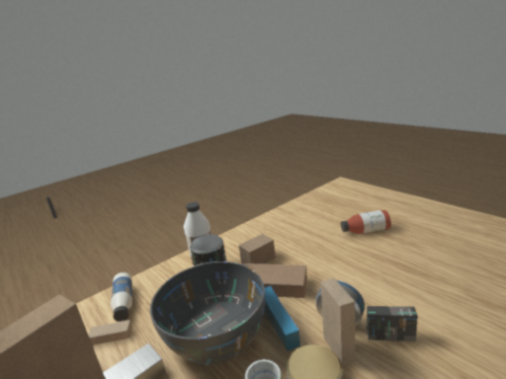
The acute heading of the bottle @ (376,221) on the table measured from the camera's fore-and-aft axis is 86 degrees.
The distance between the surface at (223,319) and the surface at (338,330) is 238 millimeters.
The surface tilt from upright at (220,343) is 8 degrees.
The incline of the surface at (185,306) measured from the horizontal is 62 degrees.
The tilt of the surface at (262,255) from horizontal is 90 degrees.
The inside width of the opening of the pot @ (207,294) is 200 millimeters.
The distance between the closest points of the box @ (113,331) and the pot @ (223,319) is 77 millimeters.
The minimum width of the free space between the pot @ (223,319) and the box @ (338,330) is 99 millimeters.
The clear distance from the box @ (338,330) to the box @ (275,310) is 45 millimeters.
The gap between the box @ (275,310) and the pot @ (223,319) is 10 millimeters.
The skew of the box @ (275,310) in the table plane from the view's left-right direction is 71 degrees.
